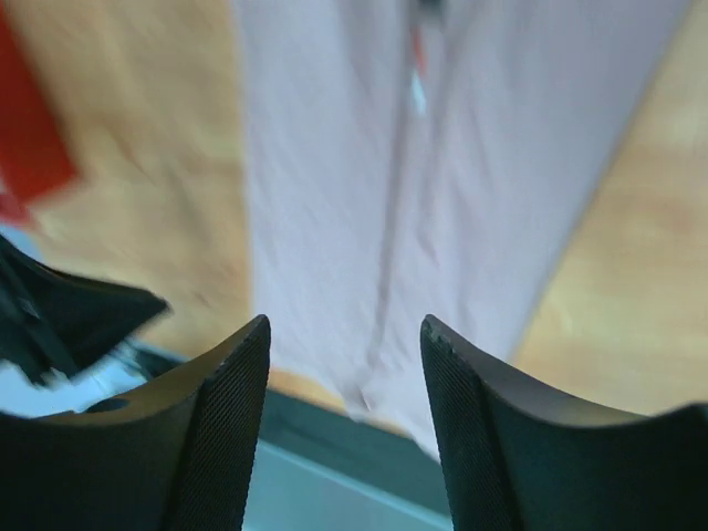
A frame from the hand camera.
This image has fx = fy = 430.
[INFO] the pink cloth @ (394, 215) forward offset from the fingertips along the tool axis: 138mm
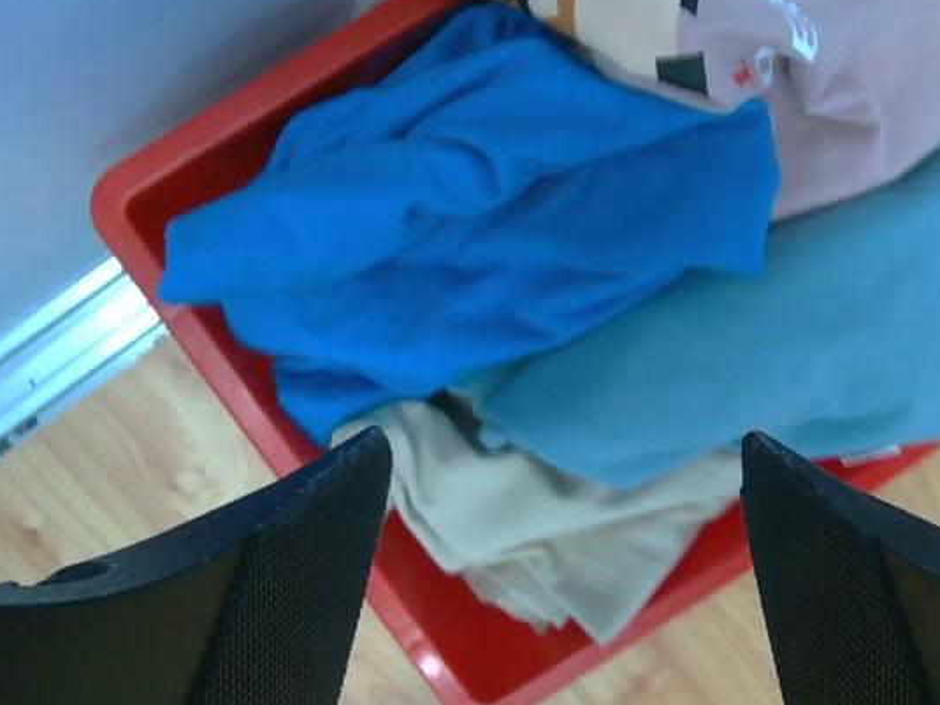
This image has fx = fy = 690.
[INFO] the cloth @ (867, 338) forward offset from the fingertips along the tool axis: 95mm
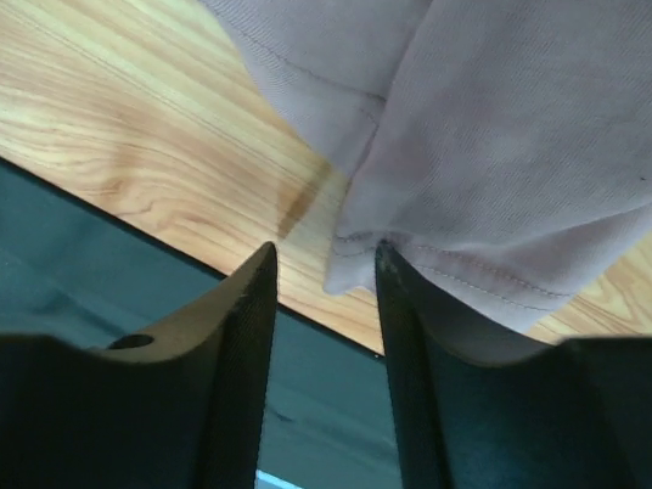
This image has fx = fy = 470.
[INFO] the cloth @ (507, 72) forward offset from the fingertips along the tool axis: 10mm
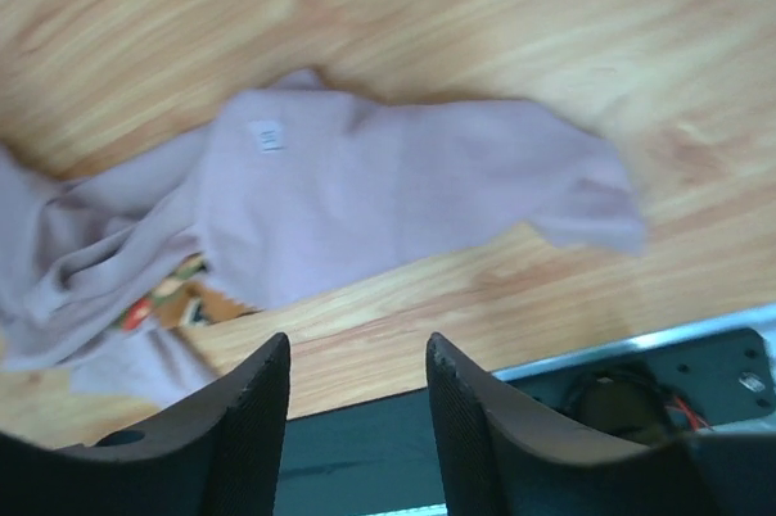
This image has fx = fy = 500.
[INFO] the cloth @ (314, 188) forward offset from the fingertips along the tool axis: 176mm
